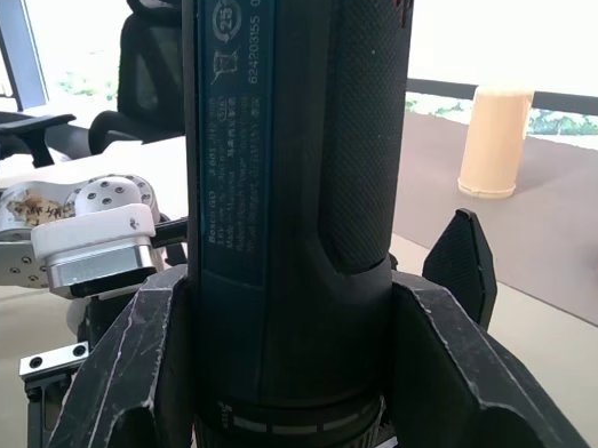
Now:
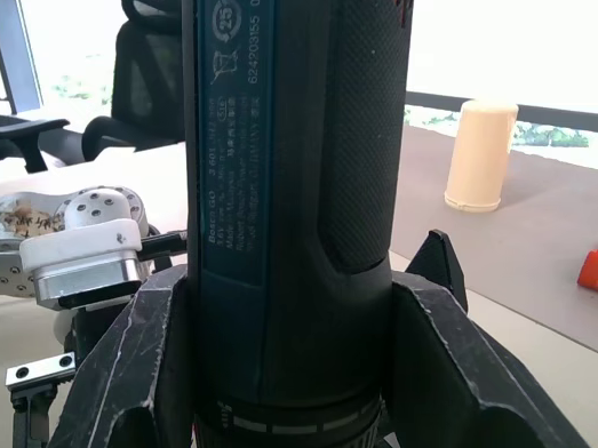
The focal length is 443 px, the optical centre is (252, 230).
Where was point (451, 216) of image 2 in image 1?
[466, 202]
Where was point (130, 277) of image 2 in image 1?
[144, 263]
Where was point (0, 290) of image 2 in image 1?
[12, 281]
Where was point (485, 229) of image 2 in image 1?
[501, 215]
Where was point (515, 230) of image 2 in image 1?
[531, 216]
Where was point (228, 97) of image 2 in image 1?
on the gripper
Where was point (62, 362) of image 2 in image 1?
[75, 352]
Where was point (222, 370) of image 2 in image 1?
on the gripper
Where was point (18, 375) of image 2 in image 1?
[32, 365]
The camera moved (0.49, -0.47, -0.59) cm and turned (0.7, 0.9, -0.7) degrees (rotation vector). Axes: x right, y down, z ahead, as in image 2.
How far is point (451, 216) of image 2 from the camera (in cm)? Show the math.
In image 1: (466, 202)
Lens distortion: small
Without the rotation = (466, 202) rotated by (-0.7, -0.9, 0.7) degrees = (458, 210)
Parallax in x = 458 − 451 = 7 px, too small to triangulate
Estimated depth ≈ 48.8 cm
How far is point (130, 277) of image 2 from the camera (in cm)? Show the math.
In image 1: (144, 263)
Lens distortion: small
Without the rotation = (144, 263) rotated by (-0.7, -0.9, 0.7) degrees = (136, 267)
Parallax in y = 267 − 277 = -10 px
Pixels from centre = 267 − 230 = 37 px
Depth = (focal length × move down − pixels from centre × move ahead) ÷ parallax = (443 × (-0.47) − 37 × (-0.59)) ÷ (-10) = (-208.21 − (-21.83)) ÷ (-10) = -186.38 ÷ (-10) = 18.6 cm
